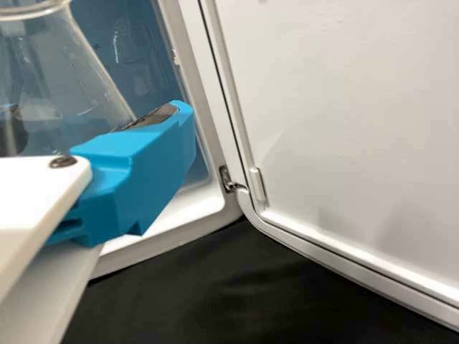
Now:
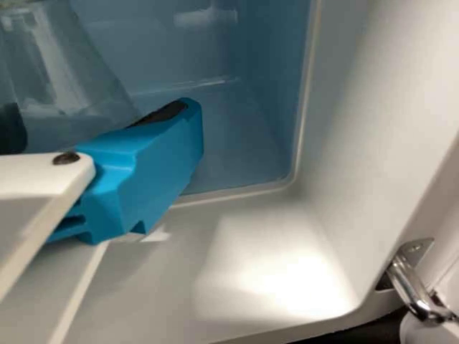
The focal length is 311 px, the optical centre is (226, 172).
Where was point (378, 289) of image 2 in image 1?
[227, 193]
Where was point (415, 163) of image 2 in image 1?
[205, 141]
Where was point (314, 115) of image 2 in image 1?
[201, 143]
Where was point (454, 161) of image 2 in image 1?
[208, 137]
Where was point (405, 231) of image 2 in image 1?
[214, 162]
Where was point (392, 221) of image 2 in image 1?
[212, 161]
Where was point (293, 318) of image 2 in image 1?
[204, 215]
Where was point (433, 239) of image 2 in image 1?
[225, 163]
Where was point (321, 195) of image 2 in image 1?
[212, 172]
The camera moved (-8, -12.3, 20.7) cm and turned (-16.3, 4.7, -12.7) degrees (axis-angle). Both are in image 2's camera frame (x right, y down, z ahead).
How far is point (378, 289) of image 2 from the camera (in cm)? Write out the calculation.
Match in image 1: (227, 193)
Lens distortion: small
Without the rotation = (227, 193) rotated by (16.3, -4.7, 12.7) degrees = (206, 101)
Parallax in y = 101 - 289 = -188 px
Pixels from centre = 101 - 172 = -71 px
Depth = (focal length * move down - pixels from centre * move ahead) / parallax = (311 * (-12.3) - (-71) * 20.7) / (-188) = (-3825.3 - (-1469.7)) / (-188) = -2355.6 / (-188) = 12.5 cm
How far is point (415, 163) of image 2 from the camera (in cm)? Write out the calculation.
Match in image 1: (205, 141)
Lens distortion: small
Without the rotation = (205, 141) rotated by (16.3, -4.7, 12.7) degrees = (195, 39)
Parallax in x = 195 - 415 = -220 px
Pixels from centre = 195 - 226 = -31 px
Depth = (focal length * move right - pixels from centre * move ahead) / parallax = (311 * (-8) - (-31) * 20.7) / (-220) = (-2488 - (-641.7)) / (-220) = -1846.3 / (-220) = 8.4 cm
